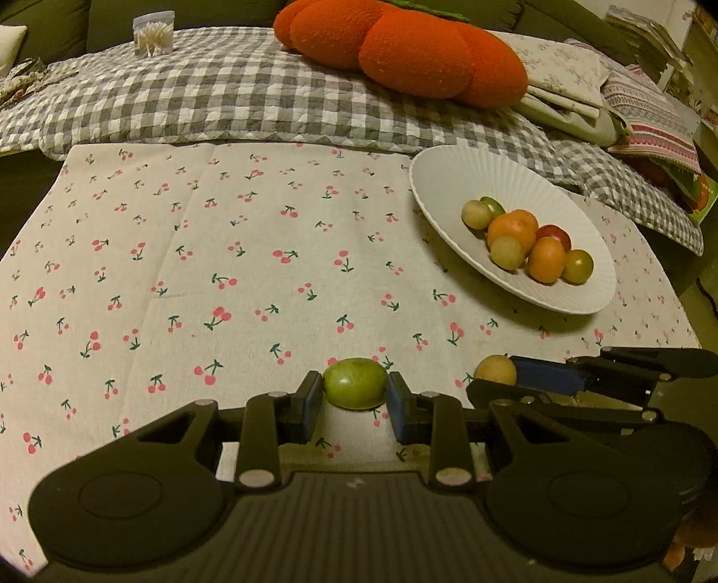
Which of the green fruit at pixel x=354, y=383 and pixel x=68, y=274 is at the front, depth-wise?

green fruit at pixel x=354, y=383

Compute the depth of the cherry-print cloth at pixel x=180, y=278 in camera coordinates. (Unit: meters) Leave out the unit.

0.20

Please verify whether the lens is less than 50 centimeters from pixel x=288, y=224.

Yep.

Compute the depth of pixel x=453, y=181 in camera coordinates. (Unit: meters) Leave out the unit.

0.29

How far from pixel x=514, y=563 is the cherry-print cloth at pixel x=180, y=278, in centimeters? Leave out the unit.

23

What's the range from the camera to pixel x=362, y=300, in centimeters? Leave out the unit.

22

